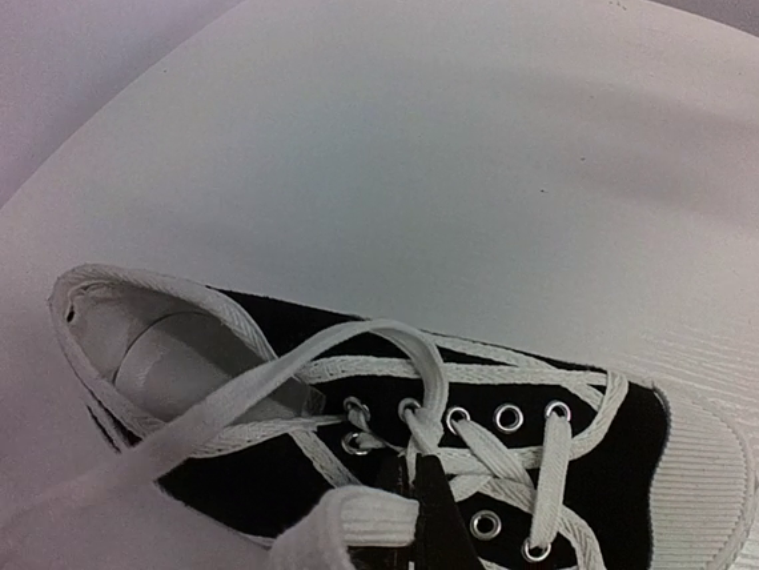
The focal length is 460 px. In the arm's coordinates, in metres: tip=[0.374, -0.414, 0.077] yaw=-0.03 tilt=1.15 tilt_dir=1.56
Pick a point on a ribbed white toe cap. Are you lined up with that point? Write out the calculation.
Ribbed white toe cap: pixel (706, 484)
Where the gripper would land if lowered vertically: (423, 512)
Error right in the image: about 0.089 m
Error up in the image: about -0.007 m, ignoring height (the point only appears above the landing spot because of the viewpoint)
Image right, in the arm's axes = (cos(yaw), sin(yaw)) = (cos(-0.03), sin(-0.03)) = (1.000, -0.030)
Image up, in the arm's axes = (-sin(yaw), cos(yaw)) = (0.030, 1.000)
Move = error right * image right + error up * image up = 0.089 * (1.000, -0.030) + (-0.007) * (0.030, 1.000) = (0.089, -0.010) m
Goal = tip + move = (0.374, -0.414) + (0.089, -0.010) = (0.463, -0.424) m
Distance to move = sqrt(0.089^2 + (-0.010)^2) = 0.090 m
Lined up (within 0.02 m)? 0.090 >= 0.02, so no
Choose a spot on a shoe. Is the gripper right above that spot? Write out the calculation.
Shoe: pixel (389, 444)
Where the gripper would land if lowered vertically: (423, 512)
Error right in the image: about -0.006 m
Error up in the image: about 0.012 m
Image right, in the arm's axes = (cos(yaw), sin(yaw)) = (cos(-0.03), sin(-0.03)) = (1.000, -0.030)
Image up, in the arm's axes = (-sin(yaw), cos(yaw)) = (0.030, 1.000)
Move = error right * image right + error up * image up = -0.006 * (1.000, -0.030) + 0.012 * (0.030, 1.000) = (-0.006, 0.012) m
Goal = tip + move = (0.374, -0.414) + (-0.006, 0.012) = (0.368, -0.402) m
Distance to move = sqrt((-0.006)^2 + 0.012^2) = 0.013 m
Lined up (within 0.02 m)? 0.013 < 0.02, so yes
